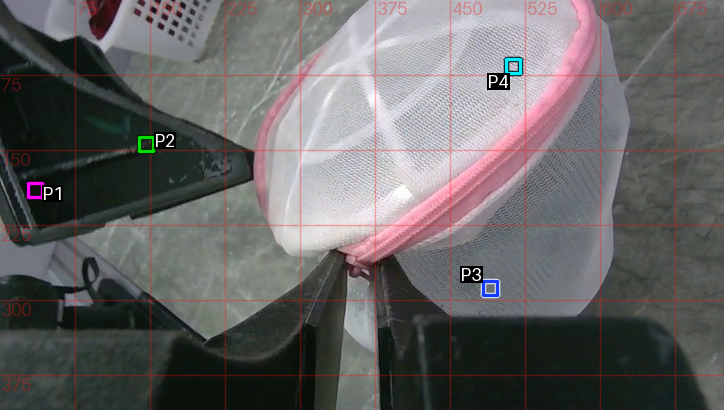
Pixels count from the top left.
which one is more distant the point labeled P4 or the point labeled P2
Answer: the point labeled P2
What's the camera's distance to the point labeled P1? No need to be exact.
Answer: 17 cm
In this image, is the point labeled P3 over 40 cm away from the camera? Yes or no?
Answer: no
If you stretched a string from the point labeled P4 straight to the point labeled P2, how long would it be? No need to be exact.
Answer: 14 cm
